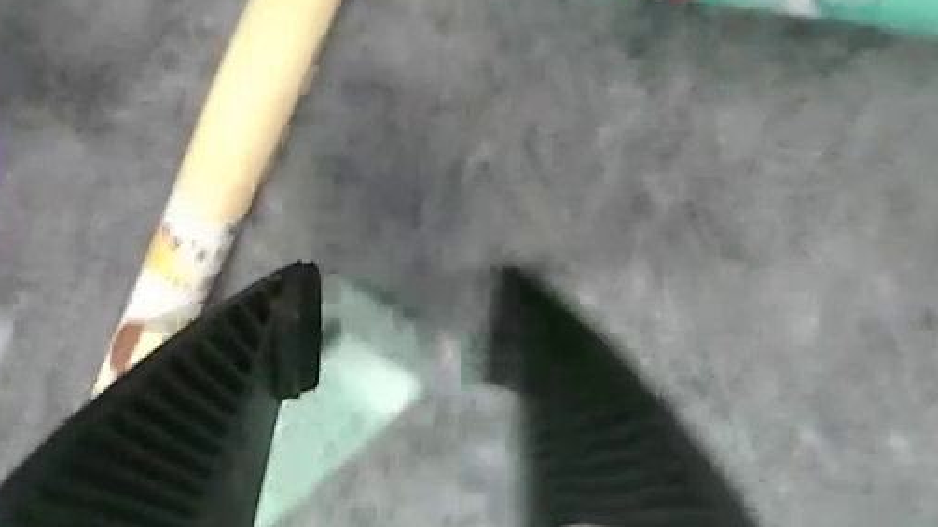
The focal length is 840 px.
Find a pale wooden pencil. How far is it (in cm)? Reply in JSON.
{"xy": [280, 25], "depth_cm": 11.4}
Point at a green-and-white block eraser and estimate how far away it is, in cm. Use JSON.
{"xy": [332, 421], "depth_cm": 14.5}
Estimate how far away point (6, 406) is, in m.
0.15
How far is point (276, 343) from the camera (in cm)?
11.2
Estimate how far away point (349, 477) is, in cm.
15.1
